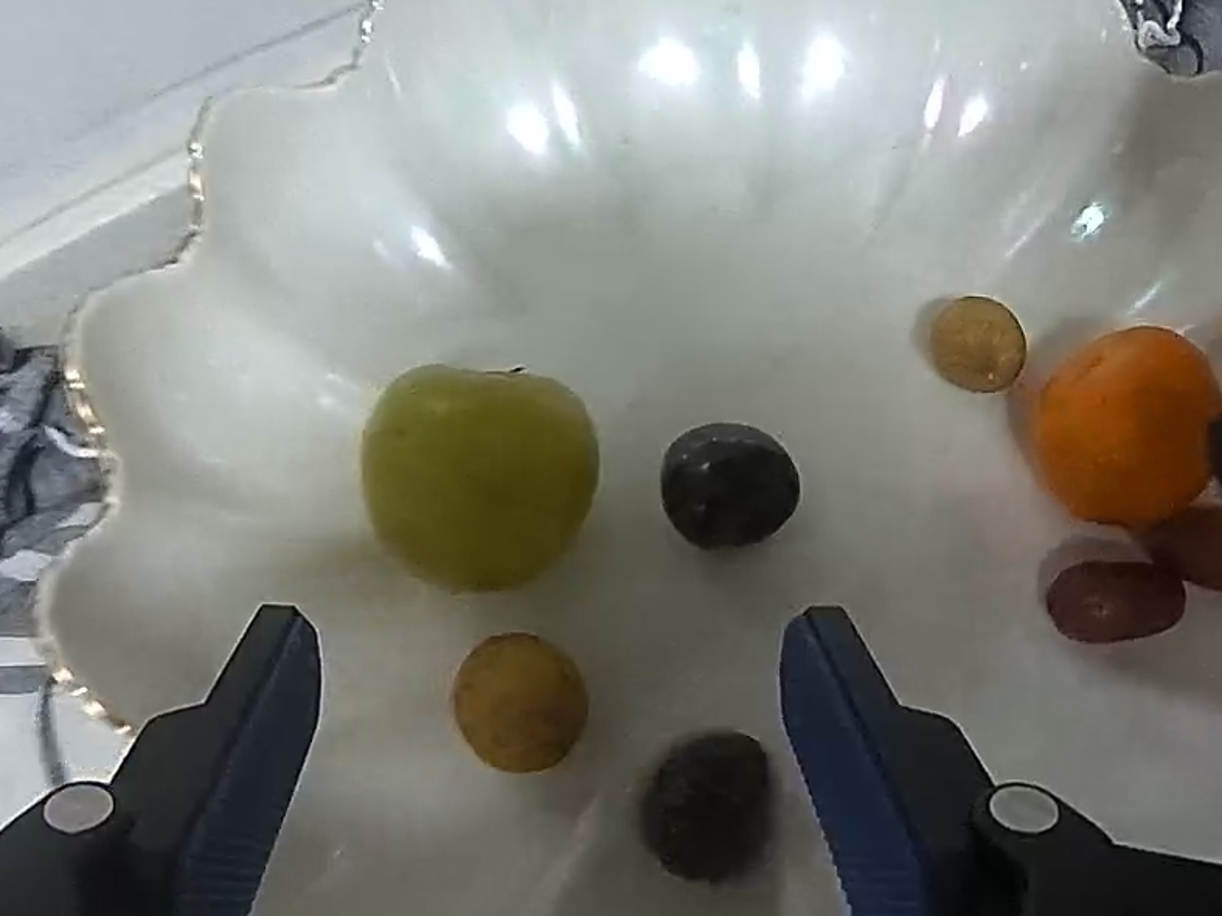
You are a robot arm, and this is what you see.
Question: Slicing the image top to bottom at a point between the orange near column 1117, row 423 and the green fruit near column 479, row 464, would the orange near column 1117, row 423 be in the right or left half?
Answer: right

Question: Suppose wrapping paper unrolled sideways across the frame reached the orange near column 1117, row 423 first and the green fruit near column 479, row 464 second. Which edge, left or right, did it start at?
Answer: right

